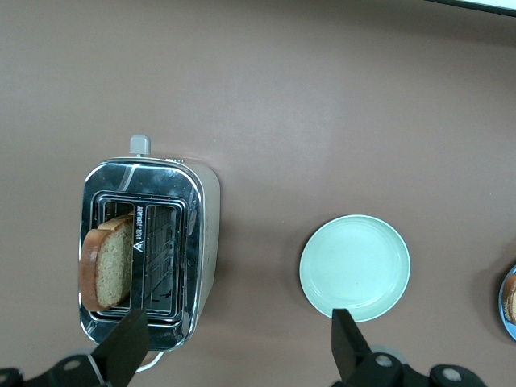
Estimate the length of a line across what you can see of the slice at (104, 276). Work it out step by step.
Actual span ≈ 10.2 cm
Edge pixels: (104, 309), (106, 222)
Span in pixels = √((106 − 104)² + (309 − 222)²) = 87 px
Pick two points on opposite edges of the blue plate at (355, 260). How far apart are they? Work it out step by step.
Actual span ≈ 19.6 cm
Edge pixels: (301, 257), (408, 276)
Span in pixels = √((408 − 301)² + (276 − 257)²) = 109 px
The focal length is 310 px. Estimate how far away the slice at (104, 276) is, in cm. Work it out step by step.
Distance from the camera = focal length × actual span ÷ span in pixels = 310 × 10.2 ÷ 87 = 36.3 cm
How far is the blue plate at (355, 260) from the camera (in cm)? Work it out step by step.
Distance from the camera = focal length × actual span ÷ span in pixels = 310 × 19.6 ÷ 109 = 55.7 cm
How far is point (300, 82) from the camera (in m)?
0.543
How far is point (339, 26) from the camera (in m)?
0.534
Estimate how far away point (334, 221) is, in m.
0.550
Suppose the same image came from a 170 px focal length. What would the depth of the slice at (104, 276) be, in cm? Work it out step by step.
Distance from the camera = focal length × actual span ÷ span in pixels = 170 × 10.2 ÷ 87 = 19.9 cm
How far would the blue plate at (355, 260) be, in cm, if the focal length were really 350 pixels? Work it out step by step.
Distance from the camera = focal length × actual span ÷ span in pixels = 350 × 19.6 ÷ 109 = 62.9 cm
